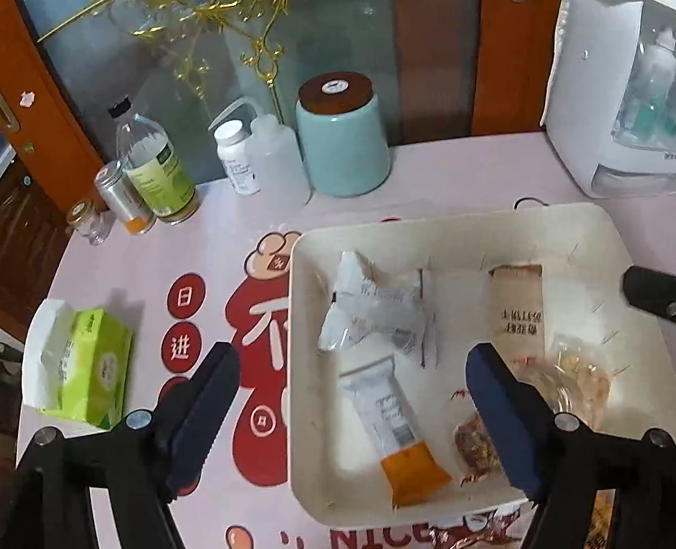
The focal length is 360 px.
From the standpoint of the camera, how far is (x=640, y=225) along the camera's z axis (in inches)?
14.21

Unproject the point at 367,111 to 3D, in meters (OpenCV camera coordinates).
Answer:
(0.032, -0.178, 0.363)

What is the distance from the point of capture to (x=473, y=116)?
0.49 m

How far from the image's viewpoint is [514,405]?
78mm

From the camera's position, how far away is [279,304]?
1.267 feet

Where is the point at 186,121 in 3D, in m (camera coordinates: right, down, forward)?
(-0.228, -0.225, 0.465)

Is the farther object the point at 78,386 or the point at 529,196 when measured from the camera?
the point at 529,196

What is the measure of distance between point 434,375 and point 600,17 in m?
0.42

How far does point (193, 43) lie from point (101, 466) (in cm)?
48.4

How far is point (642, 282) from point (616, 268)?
0.678ft

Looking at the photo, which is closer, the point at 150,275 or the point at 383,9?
the point at 383,9

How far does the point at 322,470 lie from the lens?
270mm

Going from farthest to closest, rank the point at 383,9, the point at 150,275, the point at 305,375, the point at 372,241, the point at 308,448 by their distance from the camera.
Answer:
the point at 150,275 → the point at 383,9 → the point at 372,241 → the point at 305,375 → the point at 308,448

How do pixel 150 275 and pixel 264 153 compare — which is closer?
pixel 264 153

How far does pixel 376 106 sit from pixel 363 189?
0.11 m

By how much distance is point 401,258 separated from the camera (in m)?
0.35

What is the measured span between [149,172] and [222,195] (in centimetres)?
12.6

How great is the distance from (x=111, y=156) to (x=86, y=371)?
0.35 metres

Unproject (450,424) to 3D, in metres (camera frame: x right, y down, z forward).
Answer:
(0.099, 0.135, 0.289)

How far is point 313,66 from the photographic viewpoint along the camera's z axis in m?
0.42

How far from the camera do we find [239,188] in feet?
1.57

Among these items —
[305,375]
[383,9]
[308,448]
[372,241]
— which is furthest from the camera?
[383,9]

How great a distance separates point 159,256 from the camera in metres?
0.45
